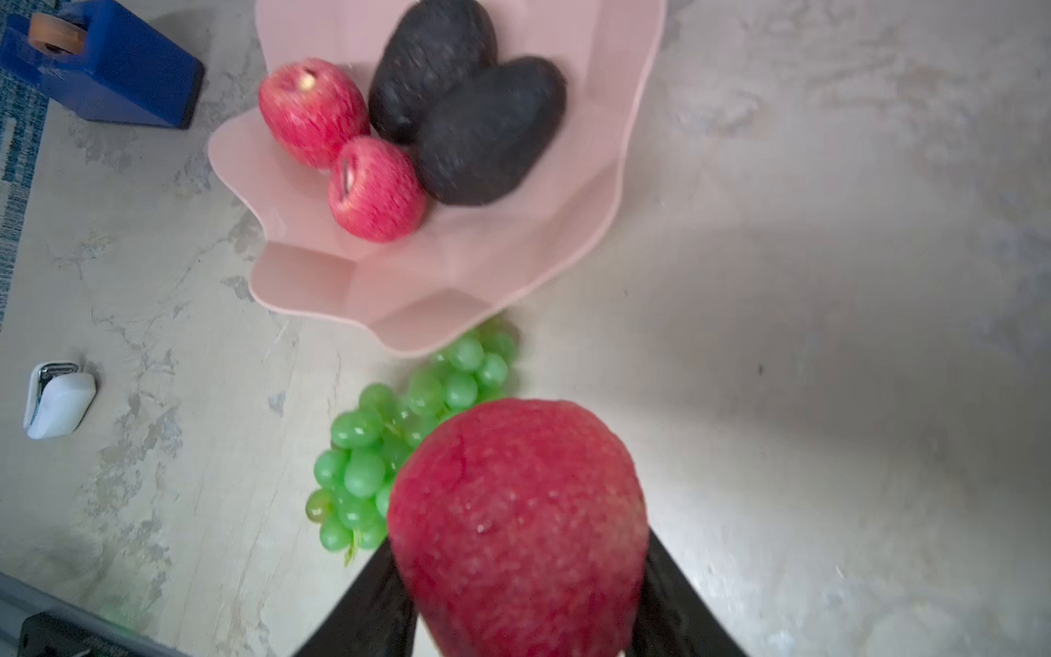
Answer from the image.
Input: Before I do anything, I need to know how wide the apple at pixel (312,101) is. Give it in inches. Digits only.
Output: 2.1
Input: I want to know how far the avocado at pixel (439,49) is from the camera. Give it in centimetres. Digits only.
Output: 19.8
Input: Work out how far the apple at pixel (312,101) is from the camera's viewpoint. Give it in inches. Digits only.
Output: 7.9
